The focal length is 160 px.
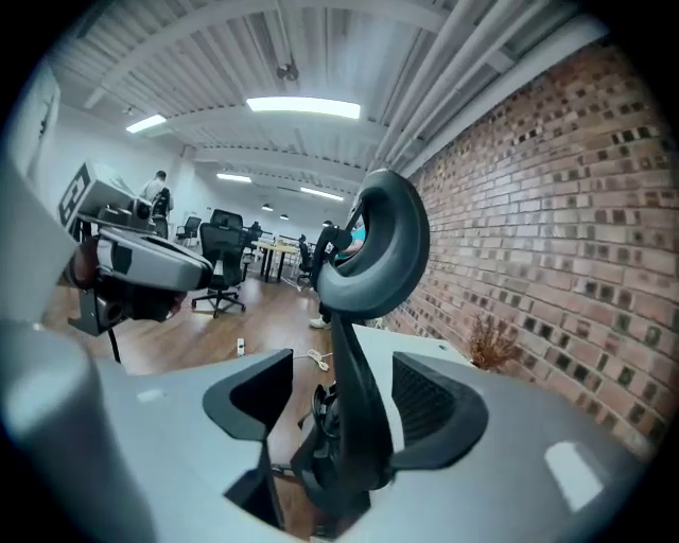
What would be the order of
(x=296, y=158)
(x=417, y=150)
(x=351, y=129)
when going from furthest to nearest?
(x=296, y=158), (x=351, y=129), (x=417, y=150)

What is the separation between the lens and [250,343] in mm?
1393

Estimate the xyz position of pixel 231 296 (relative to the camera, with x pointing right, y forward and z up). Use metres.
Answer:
(-1.619, 2.084, -0.355)

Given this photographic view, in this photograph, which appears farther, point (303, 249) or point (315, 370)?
point (303, 249)

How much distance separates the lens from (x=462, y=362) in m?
0.602

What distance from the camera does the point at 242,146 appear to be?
10.240ft

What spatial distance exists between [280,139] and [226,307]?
3436 mm

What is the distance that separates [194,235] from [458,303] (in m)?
5.758

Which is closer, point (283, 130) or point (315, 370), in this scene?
point (315, 370)

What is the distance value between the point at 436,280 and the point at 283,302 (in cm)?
225.2

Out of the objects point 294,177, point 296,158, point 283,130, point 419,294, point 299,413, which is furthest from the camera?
point 294,177

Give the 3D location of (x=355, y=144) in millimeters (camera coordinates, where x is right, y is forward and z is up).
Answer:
(272, 2503, 2377)

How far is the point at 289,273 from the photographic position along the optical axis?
170.97 inches

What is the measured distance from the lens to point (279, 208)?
4.723 m

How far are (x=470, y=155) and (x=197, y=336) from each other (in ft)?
9.144

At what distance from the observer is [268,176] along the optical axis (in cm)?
442.1

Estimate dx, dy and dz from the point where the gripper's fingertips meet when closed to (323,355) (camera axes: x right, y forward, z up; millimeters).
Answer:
(-184, 1452, -822)

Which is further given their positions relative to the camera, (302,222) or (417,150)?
(302,222)

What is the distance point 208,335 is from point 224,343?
0.197m

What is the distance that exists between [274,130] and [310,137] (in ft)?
2.487

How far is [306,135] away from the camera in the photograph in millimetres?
2474

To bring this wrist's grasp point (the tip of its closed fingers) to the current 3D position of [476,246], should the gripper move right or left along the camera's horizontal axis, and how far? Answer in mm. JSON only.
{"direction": "right", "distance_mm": 788}

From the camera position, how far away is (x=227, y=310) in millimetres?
1769

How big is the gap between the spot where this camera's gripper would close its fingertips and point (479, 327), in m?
0.747

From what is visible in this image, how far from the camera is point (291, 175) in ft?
14.552

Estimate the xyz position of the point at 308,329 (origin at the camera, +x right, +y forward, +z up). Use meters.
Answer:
(-0.428, 1.982, -0.738)

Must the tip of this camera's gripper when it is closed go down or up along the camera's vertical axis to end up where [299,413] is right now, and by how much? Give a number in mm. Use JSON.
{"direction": "down", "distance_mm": 916}
